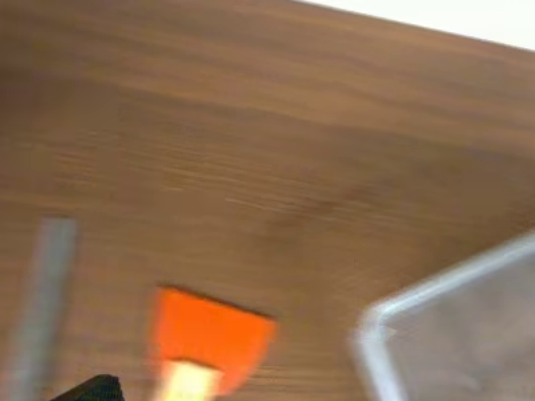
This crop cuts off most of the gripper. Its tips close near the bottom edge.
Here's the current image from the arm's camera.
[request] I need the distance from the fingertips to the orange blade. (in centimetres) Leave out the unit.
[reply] 28.5
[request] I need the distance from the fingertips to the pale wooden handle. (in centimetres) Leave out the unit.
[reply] 27.9
